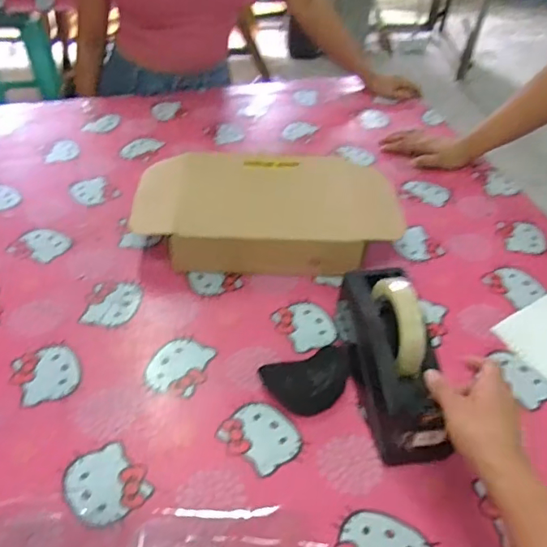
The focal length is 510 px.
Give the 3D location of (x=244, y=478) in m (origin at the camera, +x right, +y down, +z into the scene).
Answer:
(-0.029, 0.208, 0.515)

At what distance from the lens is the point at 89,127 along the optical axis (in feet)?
3.31

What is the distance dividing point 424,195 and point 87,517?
0.70 meters

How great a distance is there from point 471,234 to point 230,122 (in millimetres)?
531

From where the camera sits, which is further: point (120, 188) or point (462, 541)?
point (120, 188)

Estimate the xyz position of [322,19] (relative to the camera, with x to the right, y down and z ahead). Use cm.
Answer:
(11.4, -59.1, 118.3)

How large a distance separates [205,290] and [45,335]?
0.696ft

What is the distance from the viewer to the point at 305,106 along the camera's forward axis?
1.15 m

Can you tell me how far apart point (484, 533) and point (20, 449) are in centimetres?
46.8

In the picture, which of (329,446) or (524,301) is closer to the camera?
(329,446)

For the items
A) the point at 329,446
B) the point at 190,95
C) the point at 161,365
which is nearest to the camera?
the point at 329,446

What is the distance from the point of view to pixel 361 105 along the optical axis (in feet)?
3.82

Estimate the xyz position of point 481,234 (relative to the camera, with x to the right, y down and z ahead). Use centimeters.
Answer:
(33.3, -6.2, 82.6)

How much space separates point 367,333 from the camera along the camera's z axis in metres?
0.57

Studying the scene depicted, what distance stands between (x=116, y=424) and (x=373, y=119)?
0.84m

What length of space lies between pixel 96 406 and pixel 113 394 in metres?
0.02

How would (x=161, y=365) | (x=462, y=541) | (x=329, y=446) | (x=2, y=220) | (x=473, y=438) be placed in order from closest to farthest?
(x=473, y=438) → (x=462, y=541) → (x=329, y=446) → (x=161, y=365) → (x=2, y=220)

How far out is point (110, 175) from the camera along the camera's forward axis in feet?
2.90

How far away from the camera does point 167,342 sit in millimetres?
629

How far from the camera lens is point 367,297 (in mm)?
584

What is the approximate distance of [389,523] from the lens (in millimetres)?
491

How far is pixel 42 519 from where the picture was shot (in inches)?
18.59
